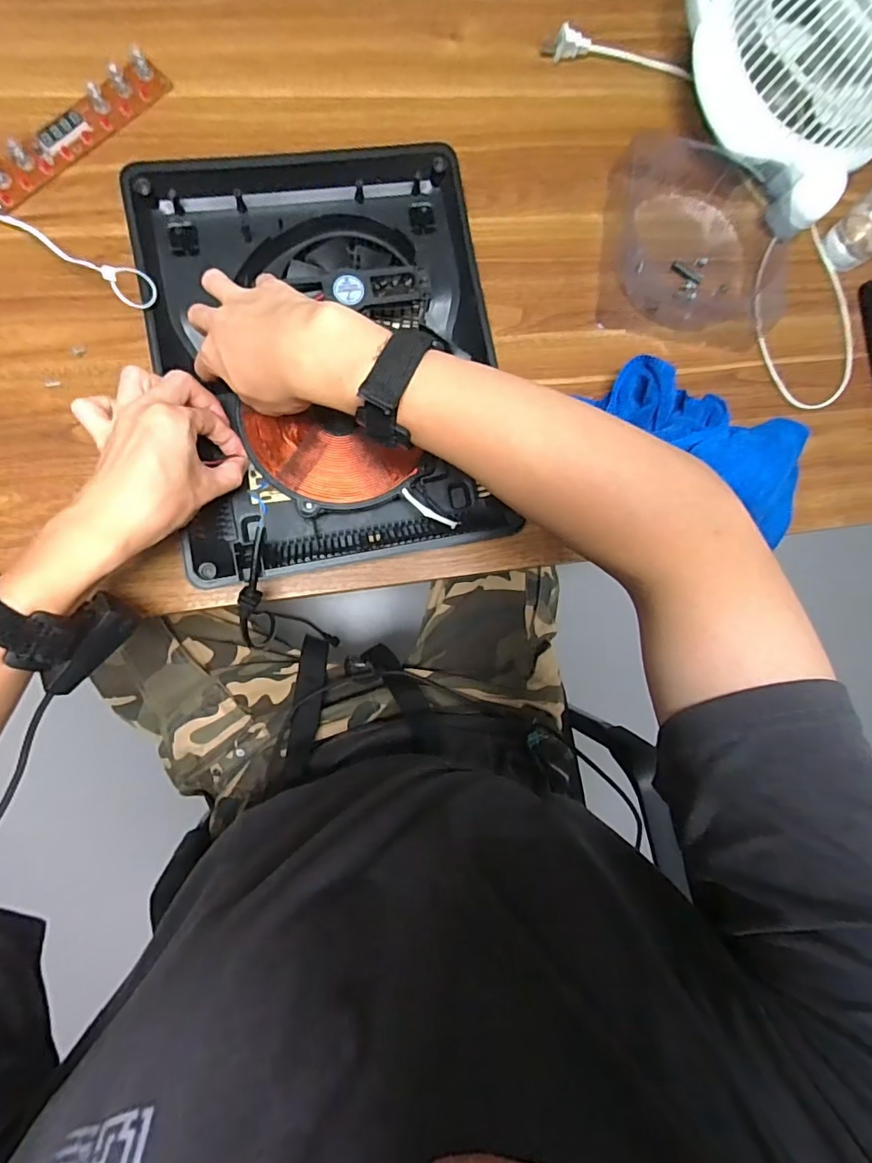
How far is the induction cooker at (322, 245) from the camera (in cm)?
44.1
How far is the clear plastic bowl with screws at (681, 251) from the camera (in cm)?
52.4
